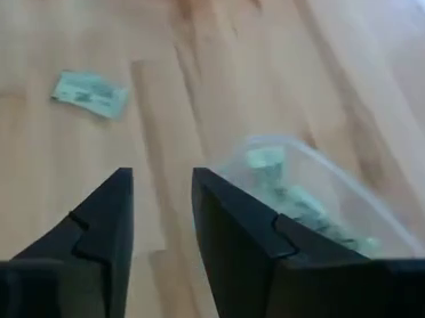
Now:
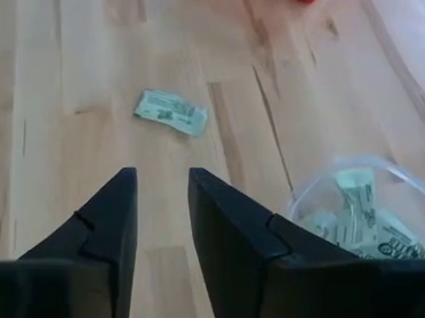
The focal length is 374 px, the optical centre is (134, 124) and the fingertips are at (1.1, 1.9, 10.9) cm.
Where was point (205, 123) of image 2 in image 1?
[123, 104]
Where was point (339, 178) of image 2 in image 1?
[251, 158]
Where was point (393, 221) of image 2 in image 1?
[305, 197]
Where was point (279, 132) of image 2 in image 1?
[199, 113]
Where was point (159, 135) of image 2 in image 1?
[76, 118]
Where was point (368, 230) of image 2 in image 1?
[279, 206]
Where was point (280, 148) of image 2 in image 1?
[200, 130]
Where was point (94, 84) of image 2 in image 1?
[9, 67]
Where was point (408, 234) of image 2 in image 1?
[319, 209]
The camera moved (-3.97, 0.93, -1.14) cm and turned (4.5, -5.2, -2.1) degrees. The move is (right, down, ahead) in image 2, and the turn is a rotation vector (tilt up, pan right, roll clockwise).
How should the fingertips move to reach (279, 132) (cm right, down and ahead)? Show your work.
Match in image 1: (199, 113)
Lens distortion: small
With the camera's turn undone = (199, 113) rotated by (-4.5, 5.2, 2.1) degrees = (235, 146)
Shift in x = 235 − 279 = -44 px
Pixels from centre = 235 − 134 = 101 px
Depth = (focal length × move right − pixels from centre × move ahead) / shift = (374 × (-3.97) − 101 × (-1.14)) / (-44) = (-1484.78 − (-115.14)) / (-44) = -1369.64 / (-44) = 31.1 cm
Right of the camera = (x − centre x) × depth / focal length = (279 − 134) × 31.1 / 374 = 12.1 cm
Down from the camera = (y − centre y) × depth / focal length = (132 − 124) × 31.1 / 374 = 0.7 cm
Offset = (right, down, depth) − fingertips = (12.1, 0.7, 31.1) − (1.1, 1.9, 10.9) = (11.0, -1.2, 20.2) cm
Between the fingers? no
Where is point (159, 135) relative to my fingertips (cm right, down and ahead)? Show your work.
Match in image 1: (76, 118)
Lens distortion: small
With the camera's turn undone = (76, 118) rotated by (-4.5, 5.2, 2.1) degrees = (110, 146)
Shift in x = 110 − 159 = -49 px
Pixels from centre = 110 − 134 = -24 px
Depth = (focal length × move right − pixels from centre × move ahead) / shift = (374 × (-3.97) − (-24) × (-1.14)) / (-49) = (-1484.78 − 27.36) / (-49) = -1512.14 / (-49) = 30.9 cm
Right of the camera = (x − centre x) × depth / focal length = (159 − 134) × 30.9 / 374 = 2.1 cm
Down from the camera = (y − centre y) × depth / focal length = (135 − 124) × 30.9 / 374 = 0.9 cm
Offset = (right, down, depth) − fingertips = (2.1, 0.9, 30.9) − (1.1, 1.9, 10.9) = (1.0, -1.0, 20.0) cm
Between the fingers? no
